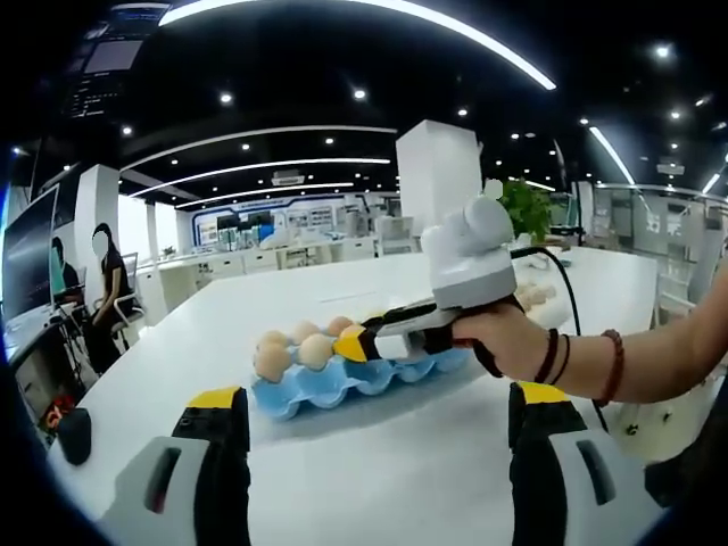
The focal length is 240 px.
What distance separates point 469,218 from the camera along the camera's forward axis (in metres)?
0.154

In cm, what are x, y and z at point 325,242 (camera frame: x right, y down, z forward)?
(-61.5, -41.4, 299.1)

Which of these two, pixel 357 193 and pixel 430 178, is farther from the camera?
pixel 357 193

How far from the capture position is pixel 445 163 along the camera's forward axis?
11.300ft

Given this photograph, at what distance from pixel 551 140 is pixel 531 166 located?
1582 mm

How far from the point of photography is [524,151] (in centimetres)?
426.2

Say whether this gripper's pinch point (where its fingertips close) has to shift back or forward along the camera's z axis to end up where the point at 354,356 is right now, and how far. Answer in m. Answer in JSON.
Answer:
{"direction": "forward", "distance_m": 0.101}

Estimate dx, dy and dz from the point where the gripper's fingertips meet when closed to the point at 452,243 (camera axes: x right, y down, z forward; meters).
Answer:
(0.059, -0.073, 0.044)

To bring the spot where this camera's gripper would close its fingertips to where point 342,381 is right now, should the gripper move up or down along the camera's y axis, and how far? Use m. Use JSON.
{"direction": "down", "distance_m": 0.051}

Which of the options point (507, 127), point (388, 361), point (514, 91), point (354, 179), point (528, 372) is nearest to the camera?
point (528, 372)

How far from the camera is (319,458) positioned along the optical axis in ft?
0.494

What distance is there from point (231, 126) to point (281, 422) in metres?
4.368

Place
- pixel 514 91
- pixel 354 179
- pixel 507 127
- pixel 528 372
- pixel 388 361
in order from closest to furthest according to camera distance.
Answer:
pixel 528 372 < pixel 388 361 < pixel 514 91 < pixel 507 127 < pixel 354 179

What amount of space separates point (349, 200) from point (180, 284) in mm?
4495

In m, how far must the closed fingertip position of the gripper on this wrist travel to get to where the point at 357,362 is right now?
0.128

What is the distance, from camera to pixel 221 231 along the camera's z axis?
5.018m

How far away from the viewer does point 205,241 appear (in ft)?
17.452

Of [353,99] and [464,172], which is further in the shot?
[464,172]

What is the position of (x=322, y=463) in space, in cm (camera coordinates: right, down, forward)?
(-4.2, 15.0, 14.6)

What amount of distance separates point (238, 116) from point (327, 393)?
4120 mm

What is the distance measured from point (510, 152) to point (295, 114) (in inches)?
184.23

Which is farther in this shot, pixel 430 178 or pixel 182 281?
pixel 430 178

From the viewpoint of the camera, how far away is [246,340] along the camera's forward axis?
1.245ft

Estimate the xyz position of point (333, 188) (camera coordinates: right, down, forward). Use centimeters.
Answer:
(-105.1, -225.3, 588.9)

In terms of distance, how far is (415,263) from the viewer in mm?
1032

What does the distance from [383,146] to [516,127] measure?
9.834 feet

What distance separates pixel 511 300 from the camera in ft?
0.593
